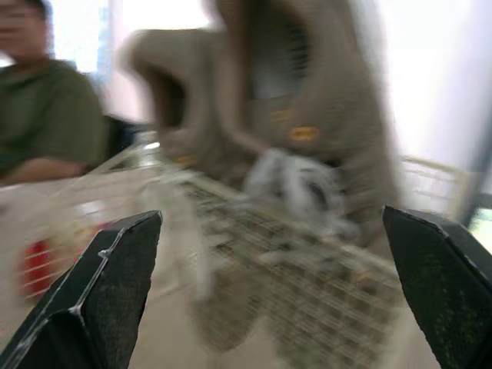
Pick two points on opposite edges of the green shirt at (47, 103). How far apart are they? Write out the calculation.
Actual size ≈ 26.8 cm
Edge pixels: (43, 68), (54, 157)
Apparent size = √((54 − 43)² + (157 − 68)²) = 90 px
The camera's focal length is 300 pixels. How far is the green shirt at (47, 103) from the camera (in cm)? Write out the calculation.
Depth = focal length × actual size ÷ apparent size = 300 × 26.8 ÷ 90 = 89.3 cm
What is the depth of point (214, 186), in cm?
20.9
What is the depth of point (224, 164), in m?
0.209
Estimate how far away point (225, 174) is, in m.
0.210
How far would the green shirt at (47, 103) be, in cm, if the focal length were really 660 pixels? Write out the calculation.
Depth = focal length × actual size ÷ apparent size = 660 × 26.8 ÷ 90 = 196.5 cm
